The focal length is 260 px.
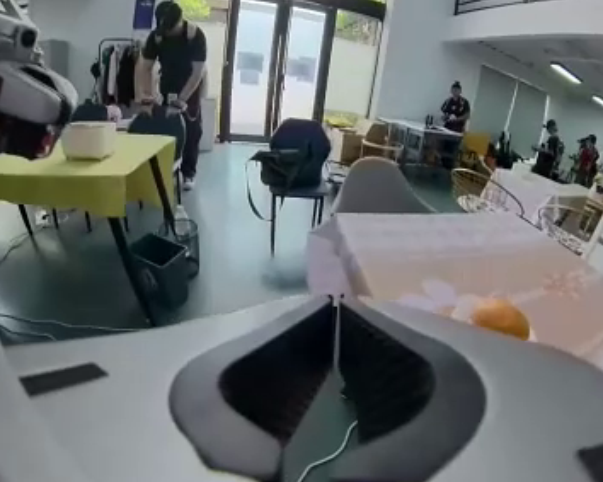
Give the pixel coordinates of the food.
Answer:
[503, 317]

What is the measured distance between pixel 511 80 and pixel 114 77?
772.3 cm

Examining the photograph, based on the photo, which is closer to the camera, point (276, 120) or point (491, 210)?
point (491, 210)

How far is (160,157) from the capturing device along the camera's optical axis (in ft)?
4.253

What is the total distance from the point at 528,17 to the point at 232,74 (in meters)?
4.537

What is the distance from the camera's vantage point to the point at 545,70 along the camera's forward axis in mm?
3347

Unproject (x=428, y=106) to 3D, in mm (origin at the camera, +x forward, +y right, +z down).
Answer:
(4005, 2392, -2483)

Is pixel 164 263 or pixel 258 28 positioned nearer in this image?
pixel 164 263

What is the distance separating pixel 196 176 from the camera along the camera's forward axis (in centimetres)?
282.9

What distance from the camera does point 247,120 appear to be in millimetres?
3978

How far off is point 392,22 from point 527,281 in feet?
15.177

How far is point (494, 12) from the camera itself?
2.156 metres

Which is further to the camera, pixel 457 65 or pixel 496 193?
pixel 457 65

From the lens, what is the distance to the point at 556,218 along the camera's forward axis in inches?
52.21

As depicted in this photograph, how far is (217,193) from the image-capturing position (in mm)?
2533

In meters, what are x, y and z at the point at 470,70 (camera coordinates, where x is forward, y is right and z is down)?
(3.688, 3.398, -3.307)

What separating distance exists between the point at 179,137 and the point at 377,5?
407.8 centimetres

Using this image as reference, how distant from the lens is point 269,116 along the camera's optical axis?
398.8 cm
